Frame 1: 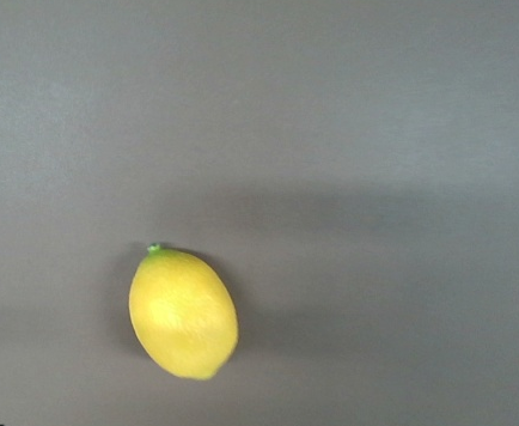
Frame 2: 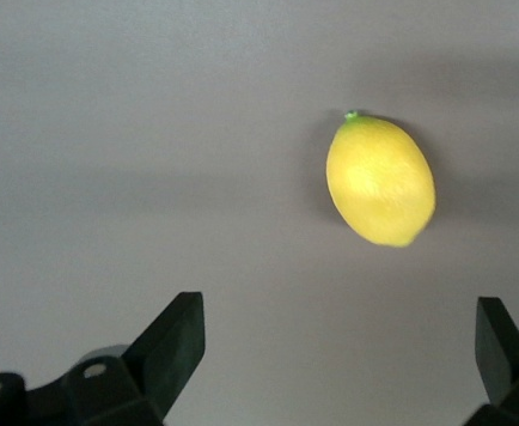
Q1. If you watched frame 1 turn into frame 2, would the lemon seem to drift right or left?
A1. right

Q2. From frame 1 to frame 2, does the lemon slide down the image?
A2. no

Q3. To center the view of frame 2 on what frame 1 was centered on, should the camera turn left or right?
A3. right

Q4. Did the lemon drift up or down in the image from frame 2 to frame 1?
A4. down

